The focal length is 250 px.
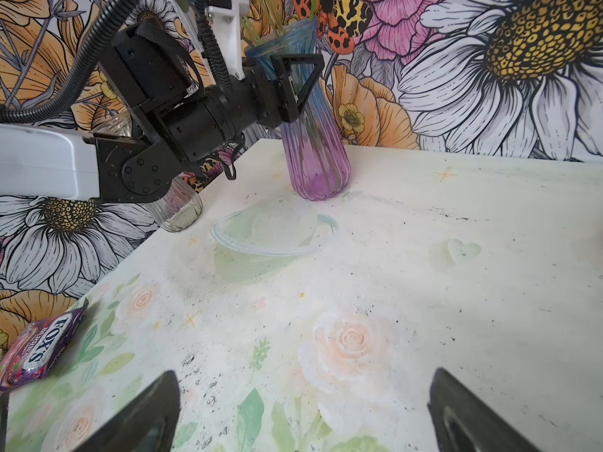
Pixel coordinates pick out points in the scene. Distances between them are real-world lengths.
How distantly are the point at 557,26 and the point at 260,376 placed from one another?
0.471 m

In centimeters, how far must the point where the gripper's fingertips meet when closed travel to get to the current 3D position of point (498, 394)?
20.1

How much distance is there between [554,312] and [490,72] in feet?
0.916

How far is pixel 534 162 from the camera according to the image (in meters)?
0.333

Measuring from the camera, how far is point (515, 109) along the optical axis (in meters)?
0.338

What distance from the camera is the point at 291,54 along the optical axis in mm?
296

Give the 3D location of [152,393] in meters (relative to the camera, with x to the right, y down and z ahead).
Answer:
(-0.045, 0.048, 0.075)

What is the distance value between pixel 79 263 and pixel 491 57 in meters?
0.821

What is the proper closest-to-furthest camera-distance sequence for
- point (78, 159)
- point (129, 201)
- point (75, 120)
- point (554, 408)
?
point (554, 408)
point (78, 159)
point (129, 201)
point (75, 120)

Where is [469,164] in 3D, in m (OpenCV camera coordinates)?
(0.246, -0.083, 0.373)

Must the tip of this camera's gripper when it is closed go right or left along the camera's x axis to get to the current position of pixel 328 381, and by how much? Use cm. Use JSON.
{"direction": "right", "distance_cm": 2.8}

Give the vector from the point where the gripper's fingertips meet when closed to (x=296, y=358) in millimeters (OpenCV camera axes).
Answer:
(-6, 83, 183)

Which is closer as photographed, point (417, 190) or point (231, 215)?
point (417, 190)

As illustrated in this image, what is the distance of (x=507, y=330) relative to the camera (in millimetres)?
221

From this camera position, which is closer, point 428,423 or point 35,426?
point 428,423

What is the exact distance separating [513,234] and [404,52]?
0.282 m

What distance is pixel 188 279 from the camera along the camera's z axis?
44.0 cm

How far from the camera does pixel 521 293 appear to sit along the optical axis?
23.6cm

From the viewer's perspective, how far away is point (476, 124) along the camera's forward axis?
0.380 meters

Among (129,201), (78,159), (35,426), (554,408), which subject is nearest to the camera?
(554,408)

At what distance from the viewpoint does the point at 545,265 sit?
9.63 inches

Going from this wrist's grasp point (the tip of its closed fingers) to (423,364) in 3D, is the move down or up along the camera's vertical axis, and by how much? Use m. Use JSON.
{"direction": "down", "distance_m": 0.065}

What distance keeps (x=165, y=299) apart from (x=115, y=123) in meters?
0.382

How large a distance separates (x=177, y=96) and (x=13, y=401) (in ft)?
1.749

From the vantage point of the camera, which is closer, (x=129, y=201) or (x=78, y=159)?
(x=78, y=159)

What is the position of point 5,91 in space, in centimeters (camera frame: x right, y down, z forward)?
(-50.5, -21.5, 45.1)

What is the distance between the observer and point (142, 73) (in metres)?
0.247
